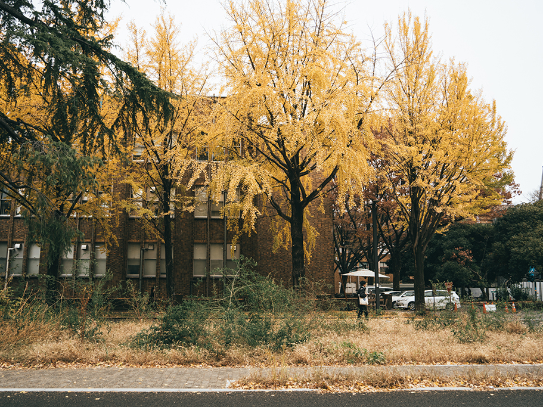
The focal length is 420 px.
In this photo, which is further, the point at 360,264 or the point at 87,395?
the point at 360,264

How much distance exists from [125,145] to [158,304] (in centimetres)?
595

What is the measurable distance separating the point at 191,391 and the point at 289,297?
196 inches

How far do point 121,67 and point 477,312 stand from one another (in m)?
13.1

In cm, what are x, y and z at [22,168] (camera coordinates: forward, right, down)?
(1116, -676, -96)

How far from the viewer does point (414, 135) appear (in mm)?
19295

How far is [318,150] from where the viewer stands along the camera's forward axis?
15.0 m

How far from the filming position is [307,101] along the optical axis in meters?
16.2

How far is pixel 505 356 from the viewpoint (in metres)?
8.72

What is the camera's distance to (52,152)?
1082 cm

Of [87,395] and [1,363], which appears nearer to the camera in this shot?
[87,395]

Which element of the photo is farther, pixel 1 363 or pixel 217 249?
pixel 217 249

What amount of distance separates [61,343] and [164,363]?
233cm

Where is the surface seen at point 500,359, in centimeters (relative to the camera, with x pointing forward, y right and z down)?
(864, 465, 317)

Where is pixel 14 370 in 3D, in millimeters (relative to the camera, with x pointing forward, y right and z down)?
(7436, -4657, 3025)

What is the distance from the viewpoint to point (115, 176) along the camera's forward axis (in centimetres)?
2055

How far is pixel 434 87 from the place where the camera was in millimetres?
19812

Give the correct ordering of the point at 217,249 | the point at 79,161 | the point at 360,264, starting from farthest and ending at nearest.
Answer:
the point at 360,264 → the point at 217,249 → the point at 79,161

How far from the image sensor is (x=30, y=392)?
607 centimetres

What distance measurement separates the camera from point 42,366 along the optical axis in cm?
777

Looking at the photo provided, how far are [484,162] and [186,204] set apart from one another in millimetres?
15284

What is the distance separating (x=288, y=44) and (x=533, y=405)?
14.4 meters

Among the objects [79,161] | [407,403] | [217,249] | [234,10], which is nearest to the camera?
[407,403]
